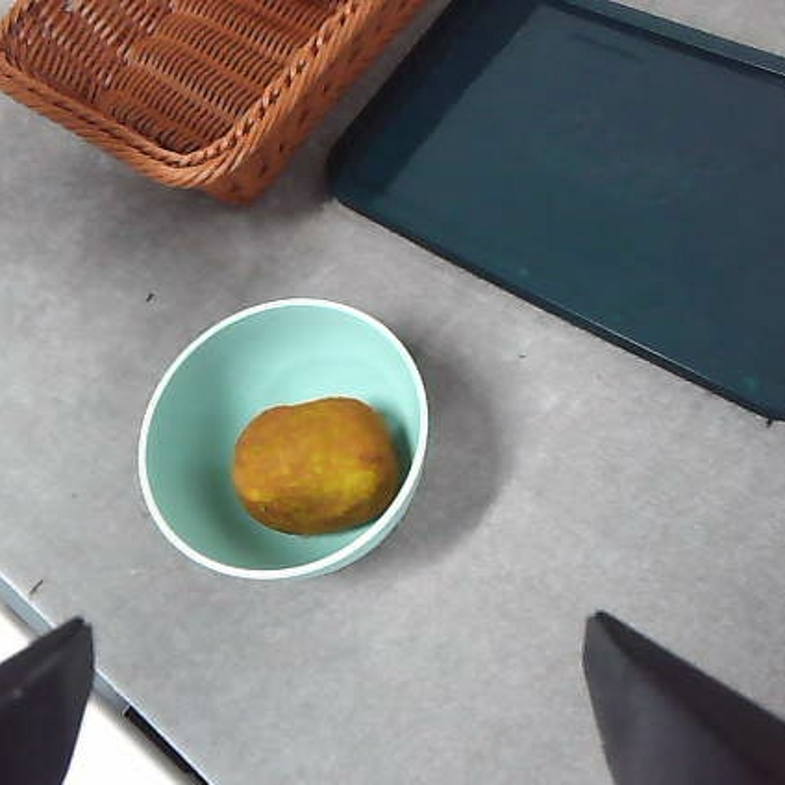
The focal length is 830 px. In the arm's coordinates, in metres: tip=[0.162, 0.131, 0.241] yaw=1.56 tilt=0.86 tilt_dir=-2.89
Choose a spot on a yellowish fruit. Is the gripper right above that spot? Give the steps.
Yellowish fruit: at (315, 465)
Going straight down, the gripper lands at: (504, 769)
Gap right in the picture ≈ -0.059 m
Gap up in the picture ≈ 0.108 m
Picture right, in the arm's axes = (cos(yaw), sin(yaw)) = (cos(1.56), sin(1.56)) = (0.011, 1.000)
Picture up, in the arm's axes = (-sin(yaw), cos(yaw)) = (-1.000, 0.011)
Move = gap right · picture right + gap up · picture up = -0.059 · (0.011, 1.000) + 0.108 · (-1.000, 0.011) = (-0.109, -0.058) m
New position = tip + move = (0.162, 0.131) + (-0.109, -0.058) = (0.053, 0.073) m
Length of the move = √((-0.109)² + (-0.058)²) = 0.123 m
Lined up (within 0.02 m)? 0.123 ≥ 0.02, so no
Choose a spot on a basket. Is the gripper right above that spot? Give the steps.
Basket: at (178, 76)
Going straight down, the gripper lands at: (504, 769)
Gap right in the picture ≈ -0.151 m
Gap up in the picture ≈ 0.371 m
Picture right, in the arm's axes = (cos(yaw), sin(yaw)) = (cos(1.56), sin(1.56)) = (0.011, 1.000)
Picture up, in the arm's axes = (-sin(yaw), cos(yaw)) = (-1.000, 0.011)
Move = gap right · picture right + gap up · picture up = -0.151 · (0.011, 1.000) + 0.371 · (-1.000, 0.011) = (-0.373, -0.147) m
New position = tip + move = (0.162, 0.131) + (-0.373, -0.147) = (-0.211, -0.016) m
Length of the move = √((-0.373)² + (-0.147)²) = 0.401 m
Lined up (within 0.02 m)? 0.401 ≥ 0.02, so no
